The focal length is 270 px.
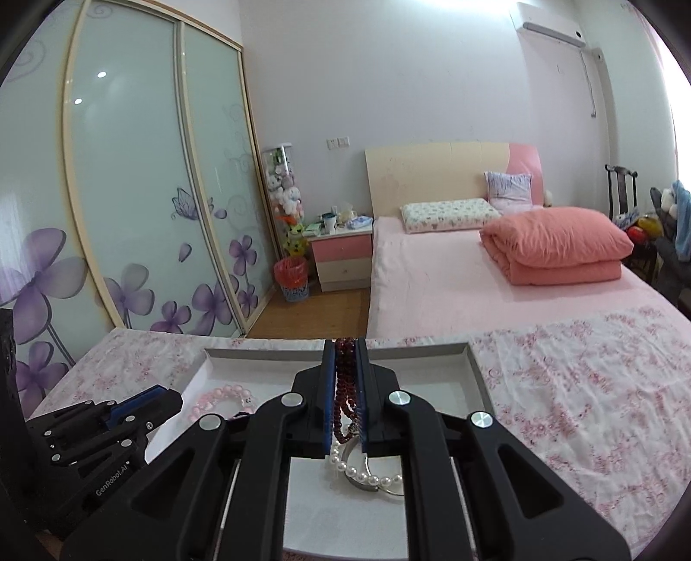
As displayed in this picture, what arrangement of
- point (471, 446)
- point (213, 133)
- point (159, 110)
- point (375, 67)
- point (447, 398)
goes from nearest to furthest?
1. point (471, 446)
2. point (447, 398)
3. point (159, 110)
4. point (213, 133)
5. point (375, 67)

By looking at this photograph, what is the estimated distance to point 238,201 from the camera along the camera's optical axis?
172.6cm

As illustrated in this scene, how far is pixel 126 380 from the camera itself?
30.0 centimetres

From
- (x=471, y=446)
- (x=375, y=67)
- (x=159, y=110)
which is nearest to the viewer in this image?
(x=471, y=446)

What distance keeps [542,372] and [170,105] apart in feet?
5.825

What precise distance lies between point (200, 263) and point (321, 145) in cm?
129.8

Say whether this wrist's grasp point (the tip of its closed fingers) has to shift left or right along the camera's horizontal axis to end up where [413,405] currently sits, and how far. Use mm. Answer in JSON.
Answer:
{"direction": "right", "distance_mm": 20}

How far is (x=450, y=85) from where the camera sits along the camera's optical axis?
1.557 m

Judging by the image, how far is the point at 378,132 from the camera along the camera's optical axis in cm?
182.5

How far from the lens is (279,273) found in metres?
1.947

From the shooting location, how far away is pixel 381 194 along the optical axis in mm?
1964

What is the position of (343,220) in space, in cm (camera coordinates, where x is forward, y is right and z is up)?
(199.9, -0.9, 45.6)

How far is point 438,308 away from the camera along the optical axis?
90.6 centimetres

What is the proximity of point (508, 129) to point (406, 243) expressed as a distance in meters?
1.431

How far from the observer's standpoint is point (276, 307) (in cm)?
197.2

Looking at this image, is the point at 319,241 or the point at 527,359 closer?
the point at 527,359

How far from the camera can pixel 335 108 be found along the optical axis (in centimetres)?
177.9

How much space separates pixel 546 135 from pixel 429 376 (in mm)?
2509

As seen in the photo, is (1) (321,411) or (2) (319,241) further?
(2) (319,241)

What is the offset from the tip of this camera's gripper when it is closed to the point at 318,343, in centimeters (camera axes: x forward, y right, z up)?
(21.7, -3.6, -4.8)

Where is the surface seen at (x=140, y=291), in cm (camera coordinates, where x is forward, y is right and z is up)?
(90.9, -89.3, -5.2)

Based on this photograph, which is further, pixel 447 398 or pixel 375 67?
pixel 375 67

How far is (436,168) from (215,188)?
1.577 meters

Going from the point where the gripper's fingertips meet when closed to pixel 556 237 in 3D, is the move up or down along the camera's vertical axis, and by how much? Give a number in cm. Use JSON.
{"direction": "up", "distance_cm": 20.2}

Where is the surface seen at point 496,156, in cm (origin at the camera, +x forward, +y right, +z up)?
(169.3, 119.4, 97.7)

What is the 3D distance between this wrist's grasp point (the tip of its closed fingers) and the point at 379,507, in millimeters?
139

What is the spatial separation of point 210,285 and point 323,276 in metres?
0.873
